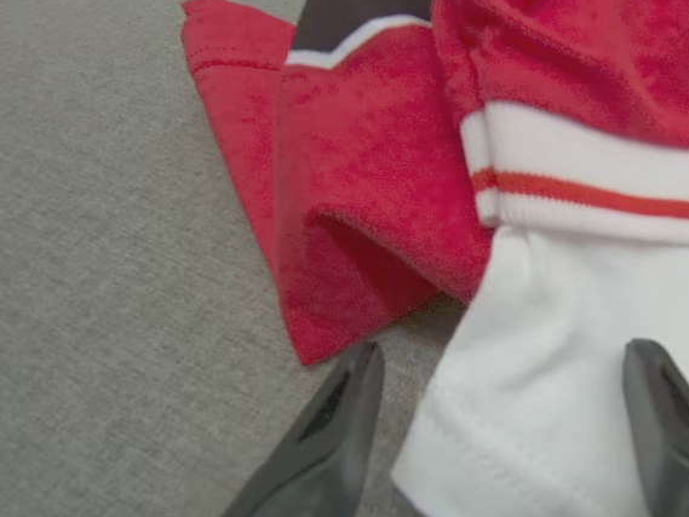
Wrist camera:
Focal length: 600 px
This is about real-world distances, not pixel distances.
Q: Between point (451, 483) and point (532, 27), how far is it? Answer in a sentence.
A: They're about 0.075 metres apart.
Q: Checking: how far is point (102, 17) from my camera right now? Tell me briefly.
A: Depth: 0.282 metres.
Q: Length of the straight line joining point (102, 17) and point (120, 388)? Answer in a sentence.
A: I'd say 0.201 metres.
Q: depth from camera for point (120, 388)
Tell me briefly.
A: Somewhere near 0.137 metres.
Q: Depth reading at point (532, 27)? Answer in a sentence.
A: Its depth is about 0.095 metres.
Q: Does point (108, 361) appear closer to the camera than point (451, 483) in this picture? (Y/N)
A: N.
